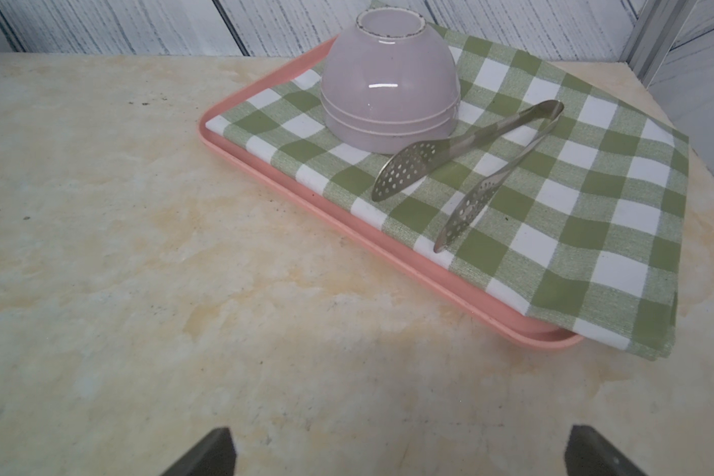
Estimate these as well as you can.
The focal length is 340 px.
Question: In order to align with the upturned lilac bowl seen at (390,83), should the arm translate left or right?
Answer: Left, judging by the image.

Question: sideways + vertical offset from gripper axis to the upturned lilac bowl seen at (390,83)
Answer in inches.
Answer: The in-plane displacement from the gripper axis to the upturned lilac bowl seen at (390,83) amounts to 0.4 in left and 2.8 in up.

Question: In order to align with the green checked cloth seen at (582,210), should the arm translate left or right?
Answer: Right, judging by the image.

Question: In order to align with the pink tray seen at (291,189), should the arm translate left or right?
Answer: Left, judging by the image.

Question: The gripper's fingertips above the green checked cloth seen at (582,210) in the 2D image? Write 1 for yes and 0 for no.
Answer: 0.

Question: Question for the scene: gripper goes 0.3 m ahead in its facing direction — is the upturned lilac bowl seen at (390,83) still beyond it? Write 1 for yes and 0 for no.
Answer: 0

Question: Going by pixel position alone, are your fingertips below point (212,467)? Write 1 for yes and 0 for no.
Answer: 0.

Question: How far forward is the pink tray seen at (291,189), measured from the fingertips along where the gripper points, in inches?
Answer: The pink tray seen at (291,189) is 6.2 in ahead.

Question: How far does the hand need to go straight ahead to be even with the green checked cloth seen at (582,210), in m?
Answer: 0.132 m forward.

